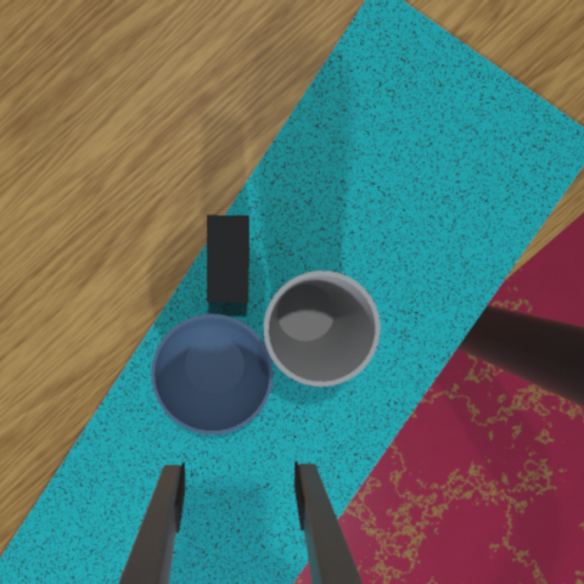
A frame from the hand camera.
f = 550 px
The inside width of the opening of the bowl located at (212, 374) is 0.085m.
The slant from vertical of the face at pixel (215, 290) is 90 degrees.
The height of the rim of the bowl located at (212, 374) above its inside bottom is 0.036m.
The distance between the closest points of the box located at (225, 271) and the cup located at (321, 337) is 0.017m.
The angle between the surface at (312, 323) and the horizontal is 0 degrees.
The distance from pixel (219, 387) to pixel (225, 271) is 0.103m.
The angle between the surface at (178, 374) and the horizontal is 49 degrees.
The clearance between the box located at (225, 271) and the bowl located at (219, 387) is 0.009m.
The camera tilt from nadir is 7 degrees.
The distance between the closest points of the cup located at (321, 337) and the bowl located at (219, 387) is 0.009m.
